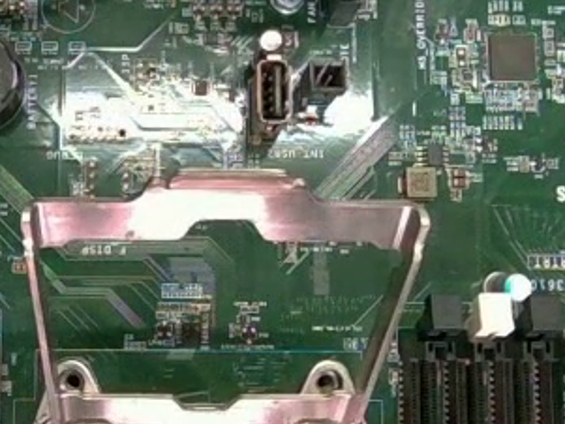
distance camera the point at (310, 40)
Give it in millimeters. 177 millimeters
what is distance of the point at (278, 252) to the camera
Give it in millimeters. 167 millimeters
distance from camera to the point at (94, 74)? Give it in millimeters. 166 millimeters
